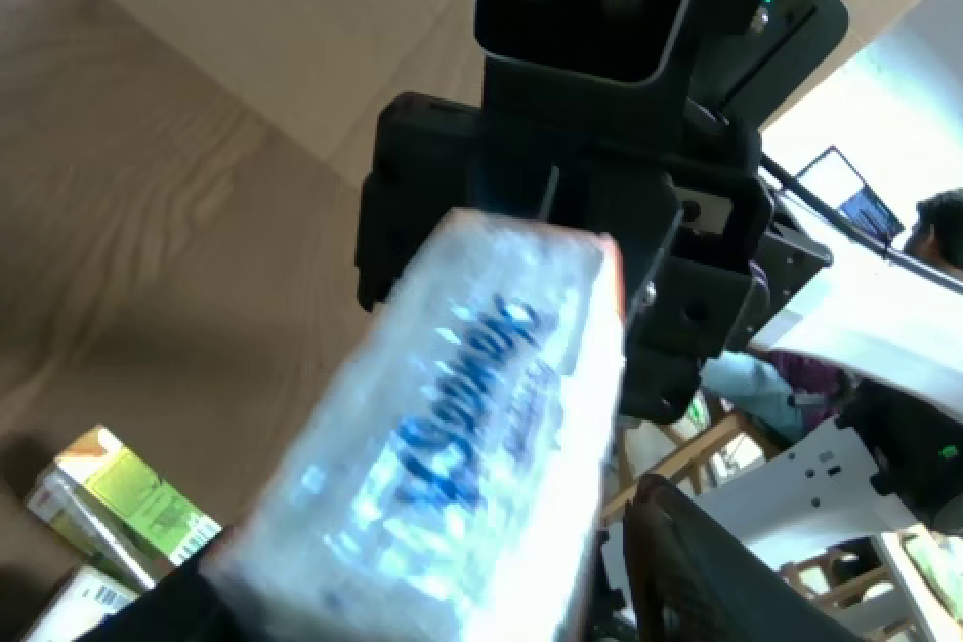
Input: Looking at the gripper, is the package near (115, 509) off to its left or its right?
Output: left
Input: How far ahead along the tool axis is the package near (115, 509) from the TCP?
Output: approximately 8.6 in
